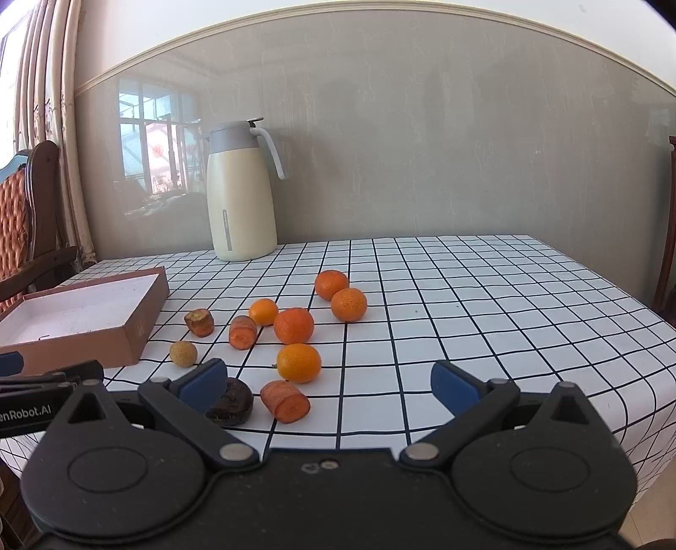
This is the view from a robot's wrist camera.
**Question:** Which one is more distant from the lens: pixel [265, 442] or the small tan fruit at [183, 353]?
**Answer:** The small tan fruit at [183, 353].

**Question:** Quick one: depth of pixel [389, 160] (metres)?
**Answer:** 0.631 m.

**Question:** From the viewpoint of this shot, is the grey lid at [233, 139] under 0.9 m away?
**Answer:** Yes.

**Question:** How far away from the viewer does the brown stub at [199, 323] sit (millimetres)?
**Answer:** 331 mm.

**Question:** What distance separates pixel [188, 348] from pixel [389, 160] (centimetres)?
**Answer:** 55.0 cm.

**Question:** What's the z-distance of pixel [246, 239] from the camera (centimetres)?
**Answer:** 57.8 cm.

